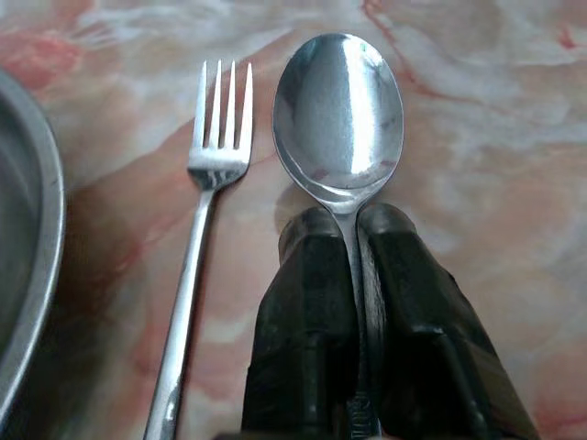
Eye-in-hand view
Input: How far away does the spoon @ 338,115 sit from the point where this was shot in centimeters? Format: JSON
Output: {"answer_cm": 11.5}
Input: Checking: how far is the spot at 166,223 from the spoon @ 338,115 in centimeters? Format: JSON
Output: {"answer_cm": 7.0}
Input: Looking at this photo, is the spot at 375,190 farther from the camera than the spot at 493,124? Format: JSON
Output: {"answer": false}
Input: From where this photo was taken, how far away is the spot at 501,240 in centimeters? Format: JSON
Output: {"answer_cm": 13.1}
